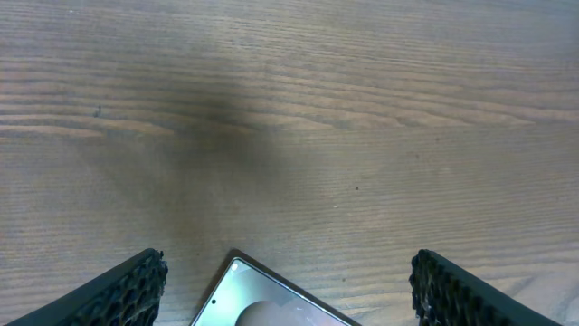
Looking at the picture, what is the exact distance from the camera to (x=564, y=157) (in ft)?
1.249

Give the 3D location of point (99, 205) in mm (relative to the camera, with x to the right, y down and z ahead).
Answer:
(-160, 35, 242)

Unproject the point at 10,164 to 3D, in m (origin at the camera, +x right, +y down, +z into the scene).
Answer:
(-0.229, 0.001, 0.237)

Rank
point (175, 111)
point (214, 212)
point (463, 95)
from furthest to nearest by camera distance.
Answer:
point (463, 95) → point (175, 111) → point (214, 212)

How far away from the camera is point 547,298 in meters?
0.311

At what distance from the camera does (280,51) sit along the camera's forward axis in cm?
33.1

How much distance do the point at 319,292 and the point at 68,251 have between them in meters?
0.208

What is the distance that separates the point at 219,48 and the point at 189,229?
19.1cm

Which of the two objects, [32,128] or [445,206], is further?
[445,206]

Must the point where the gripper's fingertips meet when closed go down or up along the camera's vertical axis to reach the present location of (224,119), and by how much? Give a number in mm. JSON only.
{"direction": "up", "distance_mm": 78}

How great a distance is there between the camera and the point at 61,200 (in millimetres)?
237

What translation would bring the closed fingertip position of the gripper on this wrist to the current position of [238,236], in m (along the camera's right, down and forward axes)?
(-0.046, 0.031, 0.165)

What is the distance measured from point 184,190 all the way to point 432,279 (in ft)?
0.732

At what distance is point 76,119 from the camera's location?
25.9 centimetres

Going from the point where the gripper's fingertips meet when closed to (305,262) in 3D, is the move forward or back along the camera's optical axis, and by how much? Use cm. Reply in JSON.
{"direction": "forward", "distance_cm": 17.1}

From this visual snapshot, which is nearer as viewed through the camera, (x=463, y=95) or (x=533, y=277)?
(x=533, y=277)

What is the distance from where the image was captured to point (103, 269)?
22.9 cm

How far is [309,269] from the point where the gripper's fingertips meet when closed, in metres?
0.182

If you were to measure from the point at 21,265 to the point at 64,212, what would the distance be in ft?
0.148

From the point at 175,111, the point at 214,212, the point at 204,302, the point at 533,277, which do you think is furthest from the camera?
the point at 533,277

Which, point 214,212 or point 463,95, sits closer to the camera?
point 214,212

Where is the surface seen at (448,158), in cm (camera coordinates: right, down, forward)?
(18.1, -0.6, 33.8)

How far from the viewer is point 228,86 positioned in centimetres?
30.3

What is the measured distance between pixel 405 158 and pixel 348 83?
106mm

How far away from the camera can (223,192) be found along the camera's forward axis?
269 millimetres

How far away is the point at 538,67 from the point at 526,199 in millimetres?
216

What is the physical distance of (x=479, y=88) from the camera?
0.385 meters
